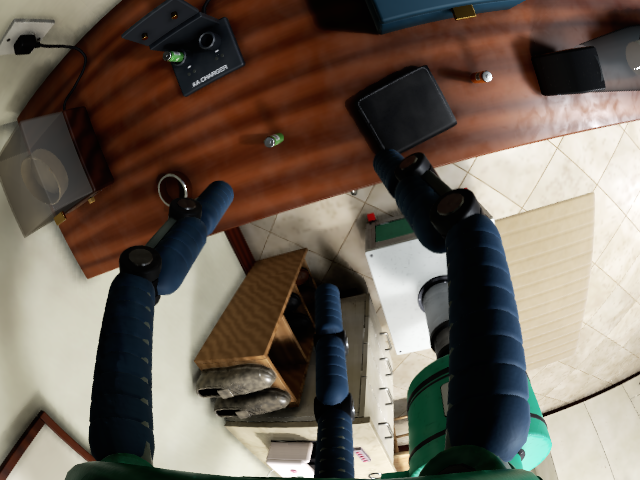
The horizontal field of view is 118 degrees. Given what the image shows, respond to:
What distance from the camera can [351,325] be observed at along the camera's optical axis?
129.0 cm

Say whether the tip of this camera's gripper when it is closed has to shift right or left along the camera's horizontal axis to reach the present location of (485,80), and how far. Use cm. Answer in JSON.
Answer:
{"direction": "right", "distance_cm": 20.6}

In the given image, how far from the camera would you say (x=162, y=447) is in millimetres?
695

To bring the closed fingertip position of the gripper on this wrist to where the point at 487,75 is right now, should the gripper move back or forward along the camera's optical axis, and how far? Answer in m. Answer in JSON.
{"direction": "forward", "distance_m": 0.136}

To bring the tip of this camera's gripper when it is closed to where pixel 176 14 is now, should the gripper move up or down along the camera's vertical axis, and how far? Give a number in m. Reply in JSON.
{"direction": "up", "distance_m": 0.261}

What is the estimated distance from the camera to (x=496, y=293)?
0.183ft

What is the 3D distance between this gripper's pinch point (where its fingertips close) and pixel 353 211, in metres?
1.221

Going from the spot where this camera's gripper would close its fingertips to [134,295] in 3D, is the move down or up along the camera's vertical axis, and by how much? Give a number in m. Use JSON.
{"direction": "down", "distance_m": 0.022}

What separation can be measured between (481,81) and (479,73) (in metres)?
0.011

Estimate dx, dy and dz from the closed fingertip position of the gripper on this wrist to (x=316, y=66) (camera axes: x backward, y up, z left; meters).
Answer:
(-0.210, 0.228, 0.000)

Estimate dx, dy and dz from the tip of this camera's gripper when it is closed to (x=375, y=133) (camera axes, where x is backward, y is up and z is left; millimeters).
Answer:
(-222, 134, -78)

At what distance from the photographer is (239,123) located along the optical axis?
1.398ft

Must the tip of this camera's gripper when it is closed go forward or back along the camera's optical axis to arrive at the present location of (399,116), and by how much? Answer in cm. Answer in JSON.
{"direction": "forward", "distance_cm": 20.8}

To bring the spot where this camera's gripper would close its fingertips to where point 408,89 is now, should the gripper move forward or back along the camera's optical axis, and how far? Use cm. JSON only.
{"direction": "forward", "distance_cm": 19.0}

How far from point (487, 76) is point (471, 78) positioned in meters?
0.044

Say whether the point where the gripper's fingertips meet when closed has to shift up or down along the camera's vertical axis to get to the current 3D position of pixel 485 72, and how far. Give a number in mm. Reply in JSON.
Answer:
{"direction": "up", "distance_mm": 197}

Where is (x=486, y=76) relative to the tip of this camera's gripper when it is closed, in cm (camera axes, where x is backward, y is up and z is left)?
(-13.7, 19.2, -20.6)

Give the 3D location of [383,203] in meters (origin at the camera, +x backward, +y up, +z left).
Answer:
(-1.335, 0.159, -0.277)

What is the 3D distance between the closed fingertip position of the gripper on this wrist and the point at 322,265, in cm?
135.7
